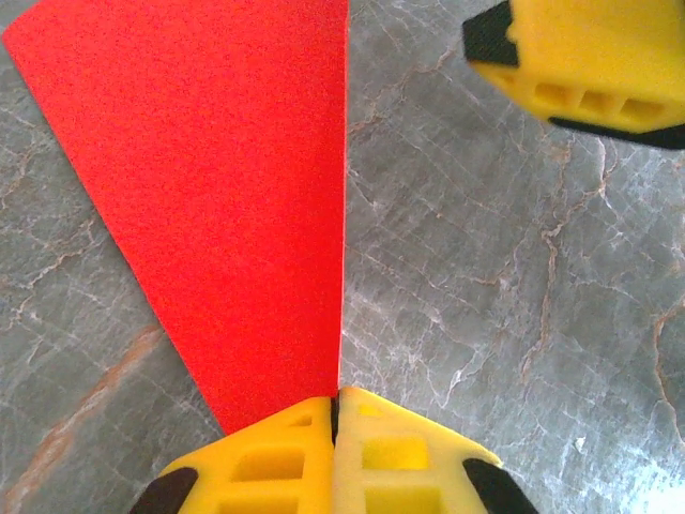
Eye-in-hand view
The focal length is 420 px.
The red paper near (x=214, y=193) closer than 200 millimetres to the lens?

Yes

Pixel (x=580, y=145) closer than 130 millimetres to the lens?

No

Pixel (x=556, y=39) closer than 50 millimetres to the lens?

No

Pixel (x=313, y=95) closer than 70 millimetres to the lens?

No

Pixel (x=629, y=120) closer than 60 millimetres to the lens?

No

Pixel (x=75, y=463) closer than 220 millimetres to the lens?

Yes

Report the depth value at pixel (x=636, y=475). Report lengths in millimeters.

159 millimetres

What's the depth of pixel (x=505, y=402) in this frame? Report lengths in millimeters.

150 millimetres

